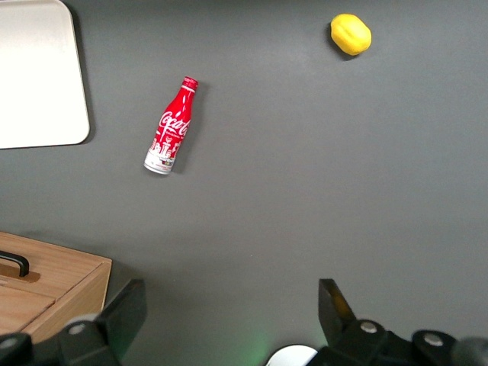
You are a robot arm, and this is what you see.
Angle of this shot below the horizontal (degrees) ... 79
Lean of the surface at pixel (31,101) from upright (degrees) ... 89
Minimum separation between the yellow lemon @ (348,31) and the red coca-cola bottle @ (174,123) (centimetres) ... 25.8
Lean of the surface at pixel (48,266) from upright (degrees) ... 2
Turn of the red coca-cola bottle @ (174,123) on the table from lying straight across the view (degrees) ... 65
